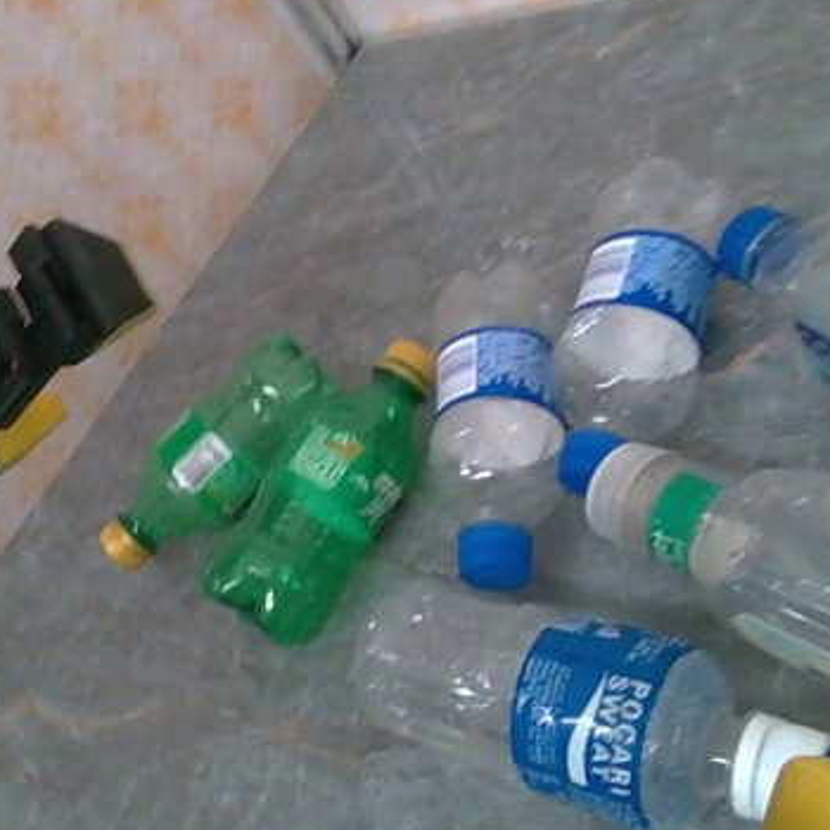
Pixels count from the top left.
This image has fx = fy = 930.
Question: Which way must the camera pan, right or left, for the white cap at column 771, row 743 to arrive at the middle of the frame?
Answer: Right

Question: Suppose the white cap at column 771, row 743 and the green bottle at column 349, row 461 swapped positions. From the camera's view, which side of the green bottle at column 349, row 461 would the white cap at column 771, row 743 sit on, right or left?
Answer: Left

